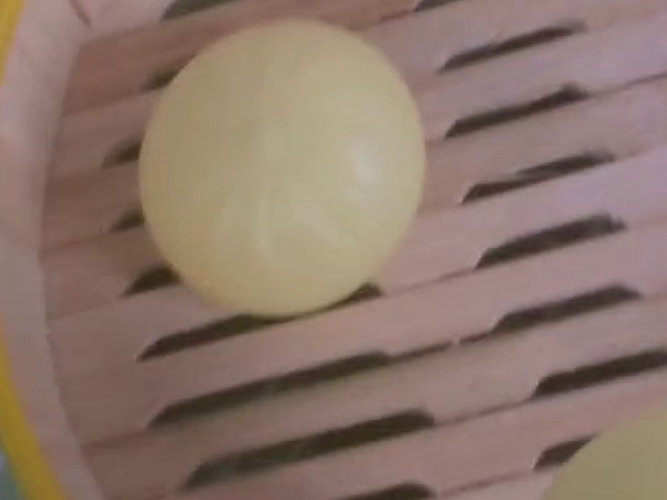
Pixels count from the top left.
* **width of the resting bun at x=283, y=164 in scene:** 57 mm.
